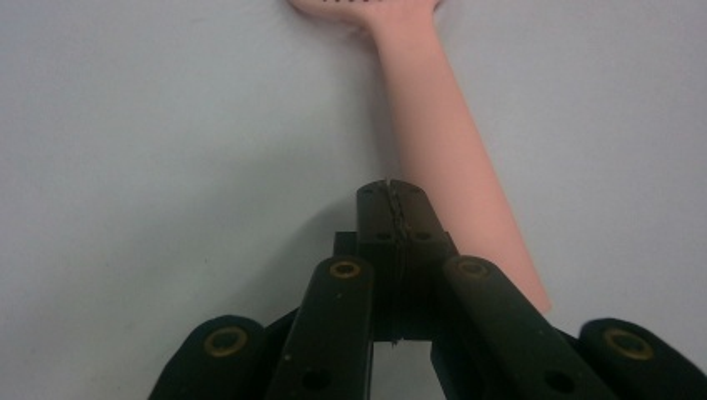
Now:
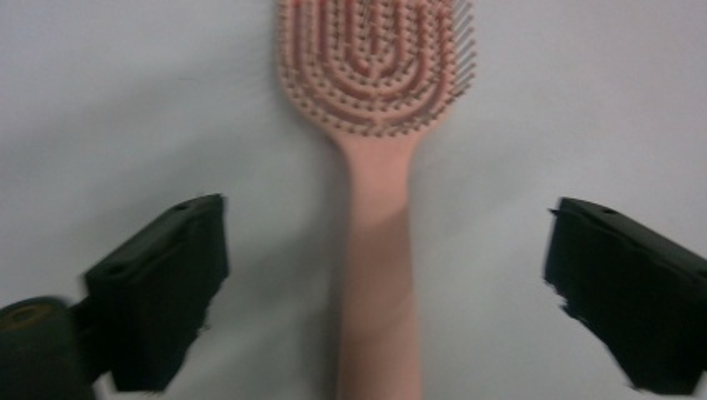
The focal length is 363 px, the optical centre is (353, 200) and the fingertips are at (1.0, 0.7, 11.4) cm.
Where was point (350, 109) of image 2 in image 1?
out of view
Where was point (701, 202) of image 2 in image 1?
out of view
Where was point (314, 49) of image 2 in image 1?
out of view
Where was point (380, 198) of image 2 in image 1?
[414, 44]
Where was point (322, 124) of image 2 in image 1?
[335, 4]
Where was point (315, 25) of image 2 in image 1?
out of view
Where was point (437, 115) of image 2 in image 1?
out of view
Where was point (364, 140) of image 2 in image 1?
[381, 4]
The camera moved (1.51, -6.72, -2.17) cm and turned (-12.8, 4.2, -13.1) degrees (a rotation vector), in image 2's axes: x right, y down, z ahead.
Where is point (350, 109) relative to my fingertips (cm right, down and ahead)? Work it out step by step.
Same point in image 1: out of view, so can't triangulate
Estimated depth ≈ 12.8 cm
Right of the camera = (x − centre x) × depth ÷ focal length = (350 − 353) × 12.8 ÷ 363 = -0.1 cm
Down from the camera = (y − centre y) × depth ÷ focal length = (109 − 200) × 12.8 ÷ 363 = -3.2 cm
Offset = (right, down, depth) − fingertips = (-0.1, -3.2, 12.8) − (1.0, 0.7, 11.4) = (-1.1, -3.9, 1.4) cm
If I closed now, would that point be between the fingertips? no
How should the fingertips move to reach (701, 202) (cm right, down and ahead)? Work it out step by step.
Same point in image 1: out of view, so can't triangulate
Estimated depth ≈ 16.6 cm
Right of the camera = (x − centre x) × depth ÷ focal length = (701 − 353) × 16.6 ÷ 363 = 15.9 cm
Down from the camera = (y − centre y) × depth ÷ focal length = (202 − 200) × 16.6 ÷ 363 = 0.1 cm
Offset = (right, down, depth) − fingertips = (15.9, 0.1, 16.6) − (1.0, 0.7, 11.4) = (14.9, -0.6, 5.2) cm
If I closed now, would that point be between the fingertips? no
